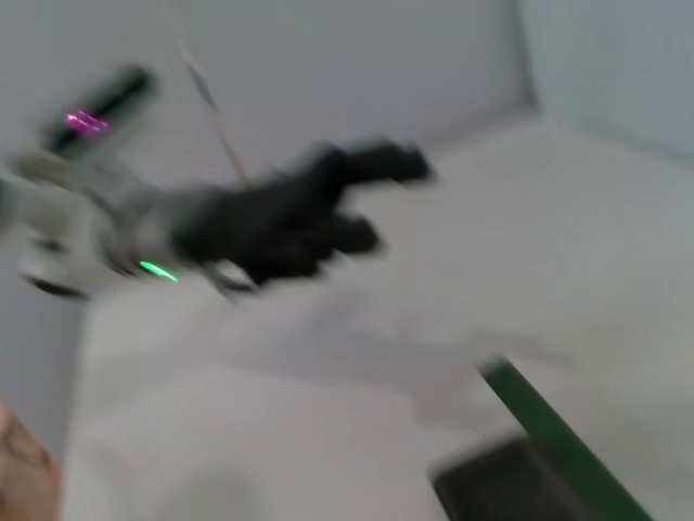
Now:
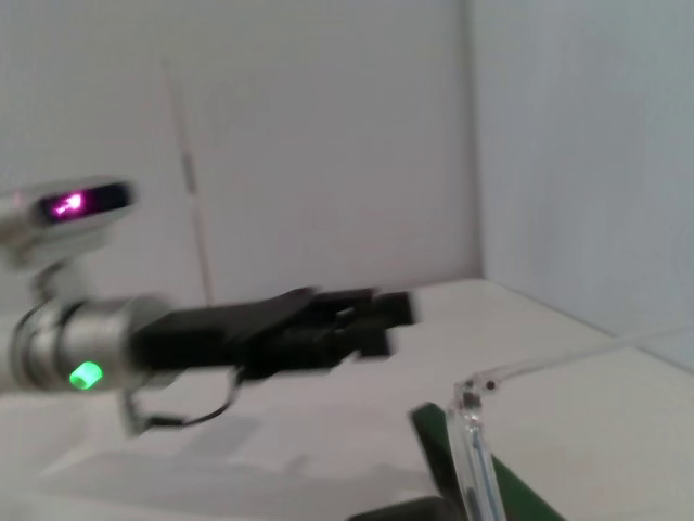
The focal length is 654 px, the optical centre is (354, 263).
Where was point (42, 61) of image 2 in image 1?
[55, 25]
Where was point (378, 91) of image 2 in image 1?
out of view
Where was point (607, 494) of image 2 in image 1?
out of view
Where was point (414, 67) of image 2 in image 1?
out of view
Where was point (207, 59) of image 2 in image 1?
out of view
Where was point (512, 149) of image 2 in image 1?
out of view
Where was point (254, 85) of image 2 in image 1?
out of view
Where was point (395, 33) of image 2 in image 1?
out of view
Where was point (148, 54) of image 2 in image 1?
out of view
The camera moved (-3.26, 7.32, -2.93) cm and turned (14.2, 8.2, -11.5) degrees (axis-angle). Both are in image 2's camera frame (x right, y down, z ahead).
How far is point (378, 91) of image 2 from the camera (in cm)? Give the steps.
Same point in image 1: out of view, so can't triangulate
Depth: about 84.0 cm
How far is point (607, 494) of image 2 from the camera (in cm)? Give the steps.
Same point in image 1: out of view, so can't triangulate
Depth: about 42.4 cm
